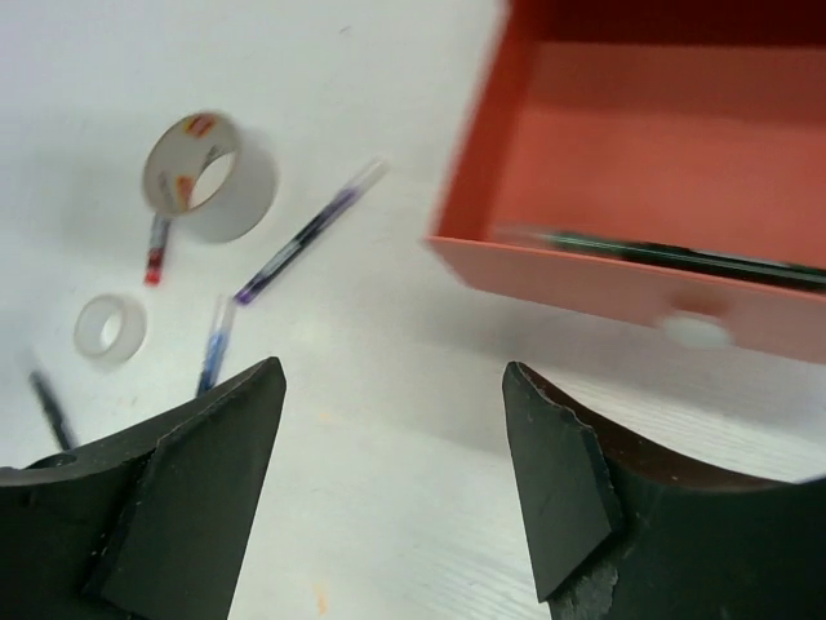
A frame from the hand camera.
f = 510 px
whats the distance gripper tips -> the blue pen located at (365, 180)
I estimate 238 mm.

